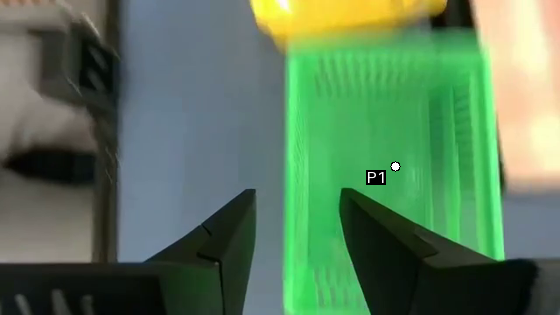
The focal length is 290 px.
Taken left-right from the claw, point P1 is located 7 cm right.
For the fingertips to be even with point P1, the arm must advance 9 cm.
